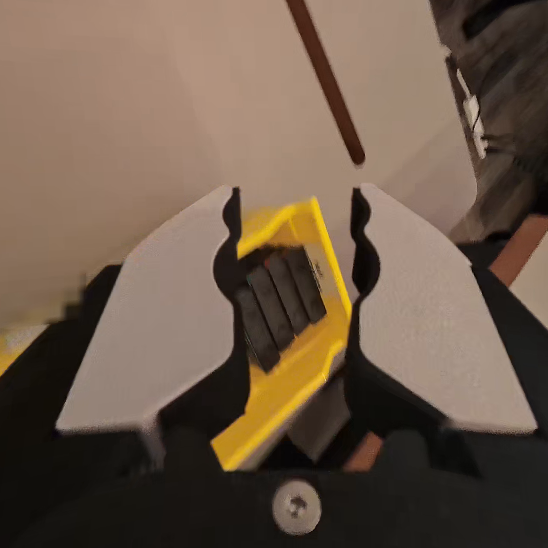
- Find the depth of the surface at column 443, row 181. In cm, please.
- Roughly 46.3 centimeters.
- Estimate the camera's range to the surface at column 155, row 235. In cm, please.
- It's 10.4 centimeters away.
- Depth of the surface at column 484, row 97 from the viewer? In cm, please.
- I'd say 160.0 centimeters.
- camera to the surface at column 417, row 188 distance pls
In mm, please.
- Looks like 438 millimeters.
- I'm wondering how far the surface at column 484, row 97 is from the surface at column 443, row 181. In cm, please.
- That's roughly 147.5 centimeters.
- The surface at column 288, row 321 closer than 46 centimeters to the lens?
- Yes
